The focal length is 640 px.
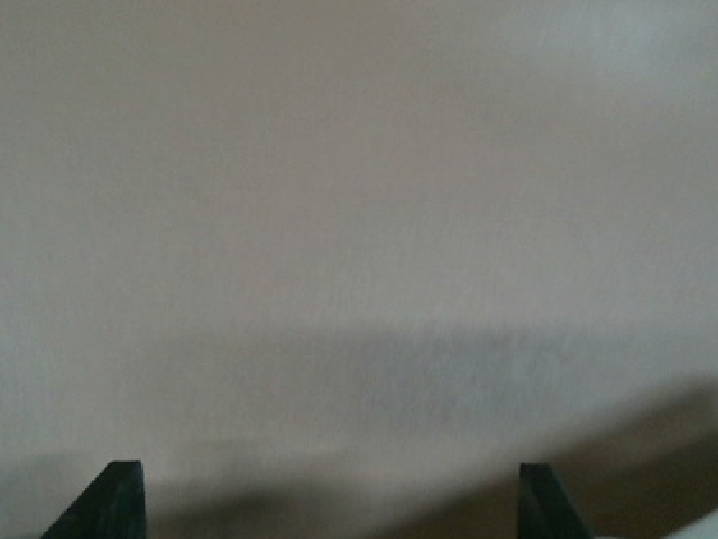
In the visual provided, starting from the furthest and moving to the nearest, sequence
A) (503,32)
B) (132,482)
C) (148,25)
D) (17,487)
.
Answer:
(503,32), (148,25), (17,487), (132,482)

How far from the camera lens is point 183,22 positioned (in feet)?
0.684

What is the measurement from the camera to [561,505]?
12.9 centimetres

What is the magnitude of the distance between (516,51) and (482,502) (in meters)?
0.165

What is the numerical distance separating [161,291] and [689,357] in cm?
19.5

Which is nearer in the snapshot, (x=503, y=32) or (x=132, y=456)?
(x=132, y=456)

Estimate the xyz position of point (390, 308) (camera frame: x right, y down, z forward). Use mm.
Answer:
(10, 13, 213)

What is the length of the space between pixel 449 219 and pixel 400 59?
61 millimetres

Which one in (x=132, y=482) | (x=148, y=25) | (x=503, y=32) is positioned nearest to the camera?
(x=132, y=482)

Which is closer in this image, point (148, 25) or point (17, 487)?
point (17, 487)

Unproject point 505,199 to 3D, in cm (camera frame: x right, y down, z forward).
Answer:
(5.3, -2.6, 23.1)

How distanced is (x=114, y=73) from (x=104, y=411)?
4.09 inches

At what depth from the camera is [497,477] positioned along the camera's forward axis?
0.214 metres

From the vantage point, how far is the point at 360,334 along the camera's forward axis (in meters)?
0.209

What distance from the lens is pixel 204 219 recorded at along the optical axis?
20.1 cm

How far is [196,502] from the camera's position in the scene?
18.8cm

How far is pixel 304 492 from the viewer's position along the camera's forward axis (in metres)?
0.196

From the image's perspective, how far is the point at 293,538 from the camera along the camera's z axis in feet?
0.634

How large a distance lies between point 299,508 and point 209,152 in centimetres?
11.5

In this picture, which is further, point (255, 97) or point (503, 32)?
point (503, 32)

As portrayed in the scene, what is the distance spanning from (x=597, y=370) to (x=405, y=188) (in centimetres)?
9.7

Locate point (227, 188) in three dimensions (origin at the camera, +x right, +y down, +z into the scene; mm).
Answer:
(-42, -26, 204)

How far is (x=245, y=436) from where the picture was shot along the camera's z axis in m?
0.194
